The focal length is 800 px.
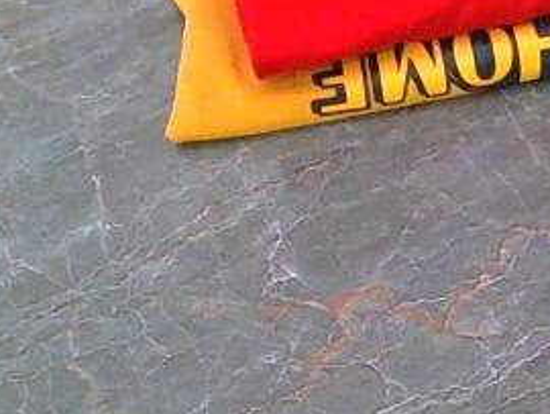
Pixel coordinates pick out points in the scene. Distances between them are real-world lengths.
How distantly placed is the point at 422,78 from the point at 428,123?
14mm

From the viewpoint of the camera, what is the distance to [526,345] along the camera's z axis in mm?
182

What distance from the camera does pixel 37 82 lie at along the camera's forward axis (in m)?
0.30

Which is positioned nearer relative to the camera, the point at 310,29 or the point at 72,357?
the point at 72,357

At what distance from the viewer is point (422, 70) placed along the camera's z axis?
0.24 metres

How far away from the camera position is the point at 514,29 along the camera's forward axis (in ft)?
0.78

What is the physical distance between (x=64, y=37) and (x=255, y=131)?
0.10 m

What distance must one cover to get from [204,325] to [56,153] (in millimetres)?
92

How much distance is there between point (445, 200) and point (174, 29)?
13.6cm

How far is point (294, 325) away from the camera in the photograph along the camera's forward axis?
0.20 meters

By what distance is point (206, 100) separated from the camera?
25.3 centimetres

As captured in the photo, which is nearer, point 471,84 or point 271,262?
point 271,262

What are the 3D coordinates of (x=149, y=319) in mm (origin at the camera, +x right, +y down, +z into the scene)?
(-31, 29, 213)

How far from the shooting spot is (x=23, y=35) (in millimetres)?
323

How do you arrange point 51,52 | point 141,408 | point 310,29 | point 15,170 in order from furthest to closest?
point 51,52 → point 15,170 → point 310,29 → point 141,408

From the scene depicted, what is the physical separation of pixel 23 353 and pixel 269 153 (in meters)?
0.09

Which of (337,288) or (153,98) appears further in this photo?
(153,98)

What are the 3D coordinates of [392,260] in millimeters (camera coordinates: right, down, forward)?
(31, 14, 209)

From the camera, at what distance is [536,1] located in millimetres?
232

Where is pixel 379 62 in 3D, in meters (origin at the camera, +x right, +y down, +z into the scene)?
(0.032, -0.044, 0.242)

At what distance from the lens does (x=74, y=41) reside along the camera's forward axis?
12.33 inches

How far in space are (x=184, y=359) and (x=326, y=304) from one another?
3.7 centimetres

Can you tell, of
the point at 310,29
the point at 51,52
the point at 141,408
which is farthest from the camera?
the point at 51,52
